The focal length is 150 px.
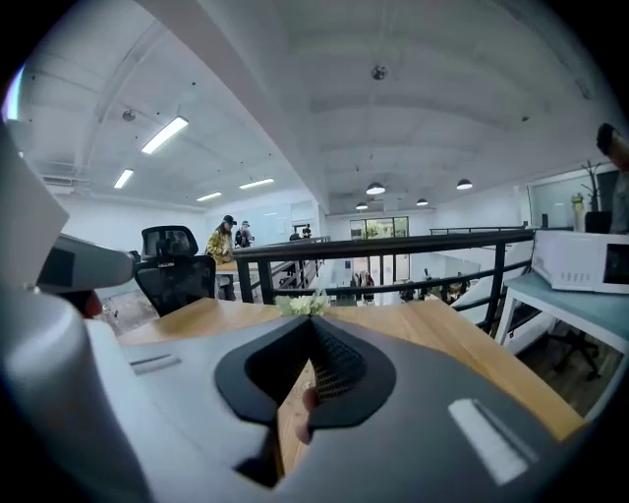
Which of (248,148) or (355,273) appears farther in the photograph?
(355,273)

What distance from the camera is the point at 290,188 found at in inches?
209.56

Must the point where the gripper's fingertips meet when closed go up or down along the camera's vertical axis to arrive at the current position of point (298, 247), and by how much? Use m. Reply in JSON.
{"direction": "up", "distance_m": 0.052}

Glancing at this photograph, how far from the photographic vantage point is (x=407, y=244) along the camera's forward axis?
636 mm

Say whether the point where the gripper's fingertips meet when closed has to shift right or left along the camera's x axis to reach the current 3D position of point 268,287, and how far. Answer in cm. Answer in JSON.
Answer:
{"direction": "left", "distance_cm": 24.3}

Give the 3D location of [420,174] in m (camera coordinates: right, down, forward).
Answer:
(4.492, -3.094, 5.178)

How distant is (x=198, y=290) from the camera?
29.47 inches

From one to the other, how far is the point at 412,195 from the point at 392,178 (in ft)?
4.098

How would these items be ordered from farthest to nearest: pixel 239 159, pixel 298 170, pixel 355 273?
pixel 355 273
pixel 239 159
pixel 298 170

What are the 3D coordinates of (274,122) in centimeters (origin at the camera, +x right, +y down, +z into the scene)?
(-40.0, -124.5, 119.8)

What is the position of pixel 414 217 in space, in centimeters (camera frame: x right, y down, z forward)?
(476.1, -140.0, 626.6)

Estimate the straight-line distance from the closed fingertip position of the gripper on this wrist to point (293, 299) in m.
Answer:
0.447

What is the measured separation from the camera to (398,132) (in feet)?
9.965

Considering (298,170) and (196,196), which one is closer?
(298,170)

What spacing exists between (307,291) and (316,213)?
4.729m

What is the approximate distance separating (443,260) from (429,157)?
4.877 m

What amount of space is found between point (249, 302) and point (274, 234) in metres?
4.842

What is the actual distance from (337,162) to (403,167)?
2.636 meters

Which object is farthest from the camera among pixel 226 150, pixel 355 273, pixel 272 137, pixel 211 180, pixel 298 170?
pixel 355 273

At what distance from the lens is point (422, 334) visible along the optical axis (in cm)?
35.2

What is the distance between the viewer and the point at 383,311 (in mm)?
531

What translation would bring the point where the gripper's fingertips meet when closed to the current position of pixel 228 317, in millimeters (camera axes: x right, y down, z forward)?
(-355, 245, 430)

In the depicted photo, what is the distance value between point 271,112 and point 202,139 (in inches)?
128.51

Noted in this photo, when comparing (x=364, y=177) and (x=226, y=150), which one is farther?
(x=364, y=177)

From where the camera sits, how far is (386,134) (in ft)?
10.441

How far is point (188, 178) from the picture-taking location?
426.3 centimetres

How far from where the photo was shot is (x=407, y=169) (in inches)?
194.75
